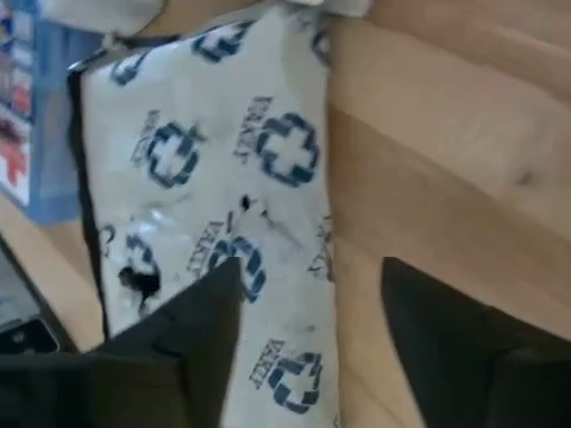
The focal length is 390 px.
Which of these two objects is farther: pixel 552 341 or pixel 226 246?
pixel 226 246

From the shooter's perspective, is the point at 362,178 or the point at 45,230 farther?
the point at 45,230

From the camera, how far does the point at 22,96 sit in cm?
21.3

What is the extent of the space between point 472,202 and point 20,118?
0.237 meters

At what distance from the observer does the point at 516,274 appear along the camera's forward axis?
0.123 m

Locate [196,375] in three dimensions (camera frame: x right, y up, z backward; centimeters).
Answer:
(-1.5, -2.7, -6.4)

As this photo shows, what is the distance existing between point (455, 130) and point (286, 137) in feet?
0.183

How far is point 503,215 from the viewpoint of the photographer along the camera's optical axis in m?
0.122

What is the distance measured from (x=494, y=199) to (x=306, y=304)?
0.070 meters

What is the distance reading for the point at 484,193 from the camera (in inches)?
4.91

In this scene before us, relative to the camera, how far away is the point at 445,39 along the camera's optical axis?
12.4 centimetres

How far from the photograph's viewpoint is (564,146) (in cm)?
11.0

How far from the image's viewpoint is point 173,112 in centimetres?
13.8

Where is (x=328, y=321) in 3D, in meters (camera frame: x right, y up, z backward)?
(0.015, -0.038, -0.136)

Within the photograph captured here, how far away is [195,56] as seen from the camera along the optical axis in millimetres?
132

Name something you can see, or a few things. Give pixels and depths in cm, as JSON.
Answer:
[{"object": "grey patterned packet", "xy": [226, 203], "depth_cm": 13.5}]

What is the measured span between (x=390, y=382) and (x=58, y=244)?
0.288m

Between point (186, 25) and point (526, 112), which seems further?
point (186, 25)
